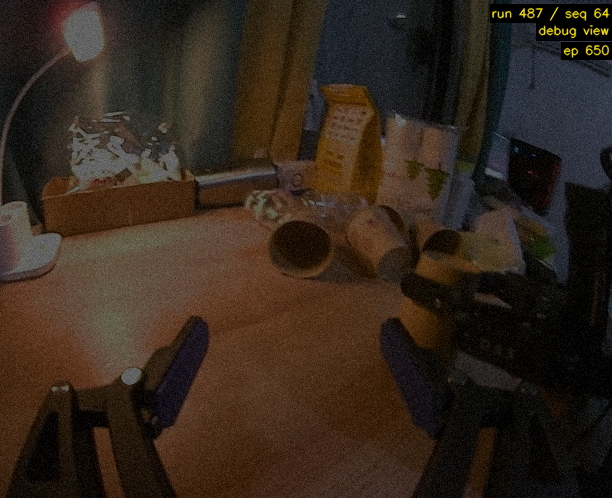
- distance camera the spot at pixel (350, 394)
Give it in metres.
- approximately 0.187 meters
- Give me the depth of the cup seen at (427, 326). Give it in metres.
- approximately 0.181 meters
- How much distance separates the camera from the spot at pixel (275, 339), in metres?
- approximately 0.229 meters
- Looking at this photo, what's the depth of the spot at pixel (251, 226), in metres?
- approximately 0.437 meters
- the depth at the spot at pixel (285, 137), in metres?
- approximately 0.561 meters
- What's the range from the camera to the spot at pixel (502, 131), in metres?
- approximately 1.536 meters
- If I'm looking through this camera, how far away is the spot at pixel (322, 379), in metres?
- approximately 0.197 meters
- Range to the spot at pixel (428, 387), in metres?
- approximately 0.071 meters
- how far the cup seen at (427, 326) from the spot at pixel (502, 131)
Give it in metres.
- approximately 2.174 meters
